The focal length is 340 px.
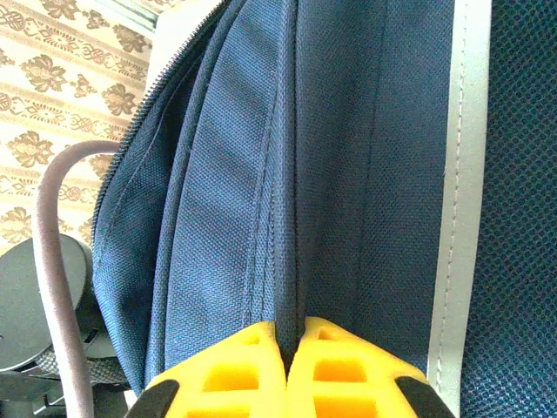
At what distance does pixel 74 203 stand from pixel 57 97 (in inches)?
8.08

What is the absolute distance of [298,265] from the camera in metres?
0.093

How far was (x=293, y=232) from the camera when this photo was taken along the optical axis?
94 millimetres

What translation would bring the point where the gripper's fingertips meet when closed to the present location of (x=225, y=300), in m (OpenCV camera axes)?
(-0.019, -0.006, 0.018)

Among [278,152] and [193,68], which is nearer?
[278,152]

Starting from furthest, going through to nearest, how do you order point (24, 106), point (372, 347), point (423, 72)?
point (24, 106) > point (423, 72) > point (372, 347)

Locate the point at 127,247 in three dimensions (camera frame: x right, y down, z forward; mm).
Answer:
(-56, 14, 123)

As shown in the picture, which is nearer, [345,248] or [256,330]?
[256,330]

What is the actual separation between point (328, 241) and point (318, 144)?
0.032m

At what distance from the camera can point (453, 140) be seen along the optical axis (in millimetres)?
112

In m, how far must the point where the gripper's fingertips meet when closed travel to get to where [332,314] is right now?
0.023

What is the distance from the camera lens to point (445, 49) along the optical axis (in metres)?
0.115

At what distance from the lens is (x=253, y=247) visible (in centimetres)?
11.3

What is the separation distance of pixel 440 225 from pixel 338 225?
0.110 feet

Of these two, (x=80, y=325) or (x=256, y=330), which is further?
(x=80, y=325)

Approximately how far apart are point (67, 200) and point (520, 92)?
754 millimetres

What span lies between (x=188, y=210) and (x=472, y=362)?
0.344 ft

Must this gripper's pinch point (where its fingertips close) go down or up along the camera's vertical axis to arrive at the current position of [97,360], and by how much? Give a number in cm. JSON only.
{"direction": "down", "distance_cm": 3.0}

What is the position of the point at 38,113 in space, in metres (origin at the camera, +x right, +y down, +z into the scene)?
(-0.446, -0.175, 0.617)

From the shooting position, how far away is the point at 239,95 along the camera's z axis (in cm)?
12.5

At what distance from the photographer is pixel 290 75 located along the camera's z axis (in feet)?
0.322

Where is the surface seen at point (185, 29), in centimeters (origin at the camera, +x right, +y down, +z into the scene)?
(-17.1, -32.2, 60.4)

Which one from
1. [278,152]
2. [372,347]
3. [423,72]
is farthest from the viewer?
[423,72]

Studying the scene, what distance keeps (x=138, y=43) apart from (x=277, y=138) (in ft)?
2.587

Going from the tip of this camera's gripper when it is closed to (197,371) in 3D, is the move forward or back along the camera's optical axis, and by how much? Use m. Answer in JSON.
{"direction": "back", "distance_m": 0.028}

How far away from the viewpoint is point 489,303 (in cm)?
10.7

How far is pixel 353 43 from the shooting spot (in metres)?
0.117
